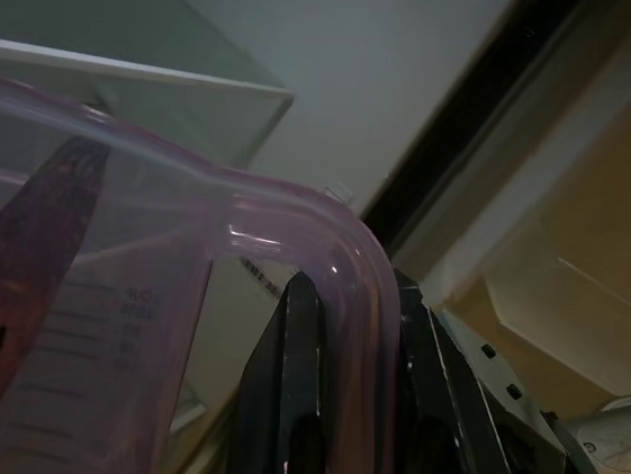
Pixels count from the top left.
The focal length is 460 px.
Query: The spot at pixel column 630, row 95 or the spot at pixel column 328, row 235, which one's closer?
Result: The spot at pixel column 328, row 235 is nearer.
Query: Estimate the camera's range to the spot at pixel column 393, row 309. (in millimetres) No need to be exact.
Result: Depth: 79 millimeters.
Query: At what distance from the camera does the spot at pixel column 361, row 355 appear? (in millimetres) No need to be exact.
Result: The spot at pixel column 361, row 355 sits about 76 millimeters away.
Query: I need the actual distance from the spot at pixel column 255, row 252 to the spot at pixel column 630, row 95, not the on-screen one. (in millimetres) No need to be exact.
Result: Close to 305 millimeters.
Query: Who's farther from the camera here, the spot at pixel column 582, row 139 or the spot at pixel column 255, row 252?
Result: Probably the spot at pixel column 582, row 139.
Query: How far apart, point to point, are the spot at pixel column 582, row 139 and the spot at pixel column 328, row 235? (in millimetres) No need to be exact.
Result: 287 millimeters
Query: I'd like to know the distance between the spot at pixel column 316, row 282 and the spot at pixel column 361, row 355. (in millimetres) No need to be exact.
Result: 16 millimeters or so.
